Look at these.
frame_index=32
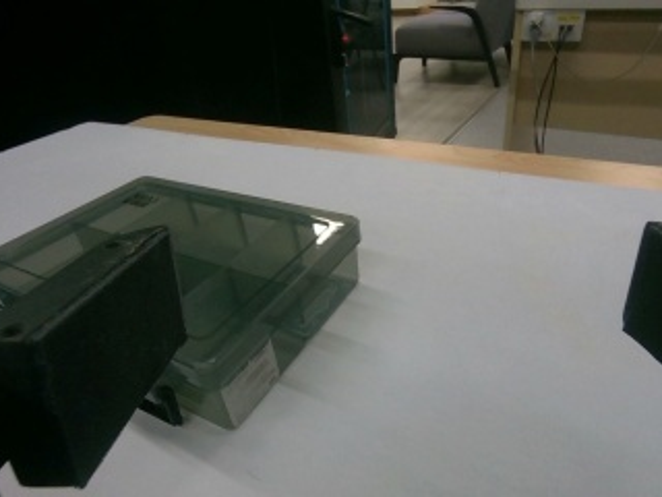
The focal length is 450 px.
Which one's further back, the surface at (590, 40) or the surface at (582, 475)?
surface at (590, 40)
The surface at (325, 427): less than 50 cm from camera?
Yes.
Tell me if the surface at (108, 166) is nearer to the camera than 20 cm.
No.
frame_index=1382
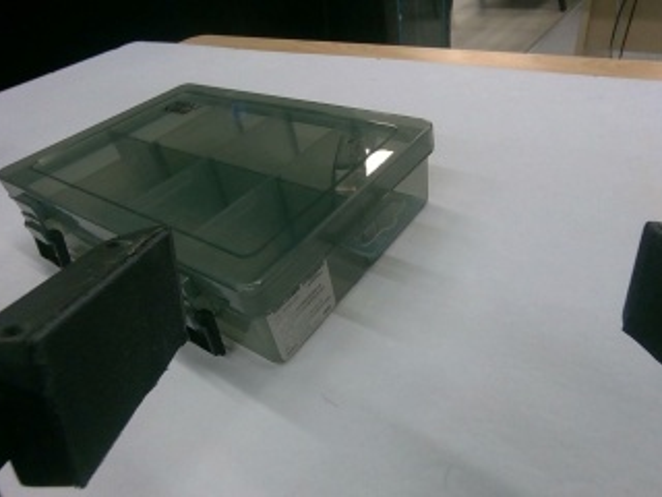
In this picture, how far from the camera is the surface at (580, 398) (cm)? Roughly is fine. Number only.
15
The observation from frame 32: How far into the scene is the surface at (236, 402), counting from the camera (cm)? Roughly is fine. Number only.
21
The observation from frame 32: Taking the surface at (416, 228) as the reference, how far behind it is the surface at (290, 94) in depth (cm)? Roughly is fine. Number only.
123
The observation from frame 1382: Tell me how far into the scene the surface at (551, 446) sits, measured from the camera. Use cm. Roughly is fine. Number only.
14
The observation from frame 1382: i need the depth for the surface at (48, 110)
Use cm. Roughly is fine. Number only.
48
